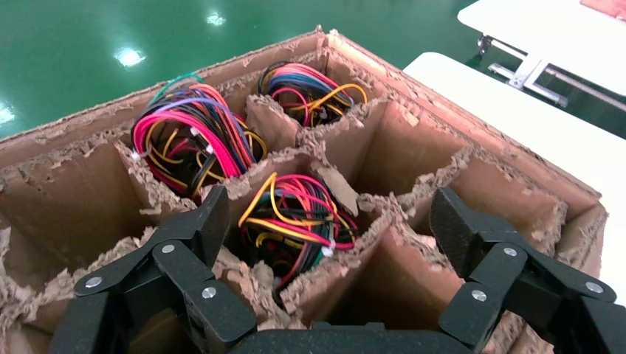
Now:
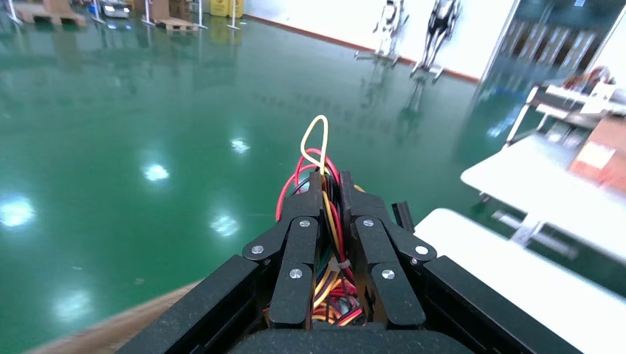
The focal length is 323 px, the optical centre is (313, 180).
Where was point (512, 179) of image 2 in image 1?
[516, 15]
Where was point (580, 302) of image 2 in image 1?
[568, 137]
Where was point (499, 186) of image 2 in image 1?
[500, 24]
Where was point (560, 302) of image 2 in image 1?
[548, 139]
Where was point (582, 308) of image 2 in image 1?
[569, 143]
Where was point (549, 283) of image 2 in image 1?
[540, 121]
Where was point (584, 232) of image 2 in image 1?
[587, 68]
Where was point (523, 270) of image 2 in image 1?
[514, 110]
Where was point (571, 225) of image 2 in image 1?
[574, 61]
